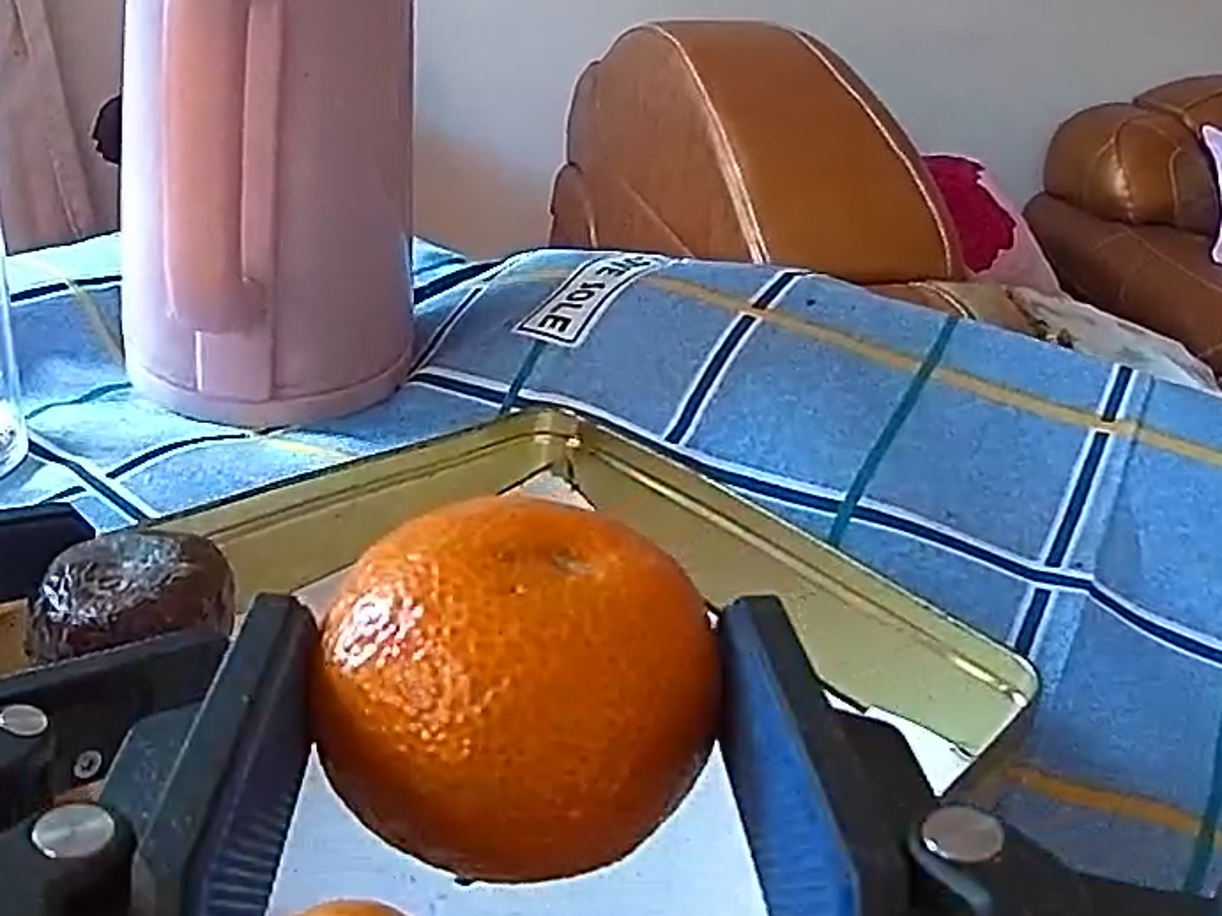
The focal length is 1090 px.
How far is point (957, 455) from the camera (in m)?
0.377
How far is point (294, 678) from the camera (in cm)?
10.6
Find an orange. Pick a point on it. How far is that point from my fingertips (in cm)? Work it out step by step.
Where the fingertips would meet: pixel (517, 641), depth ≈ 12.9 cm
Orange: pixel (519, 676), depth ≈ 10.0 cm
Forward = object depth - fingertip depth = 10.0 - 12.9 = -2.9 cm
Right of the fingertips ≈ 0.0 cm
Down from the fingertips ≈ -0.5 cm
Distance = √(forward² + right² + down²) = √((-2.9)² + 0.0² + (-0.5)²) = 2.9 cm
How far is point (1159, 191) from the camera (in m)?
2.115
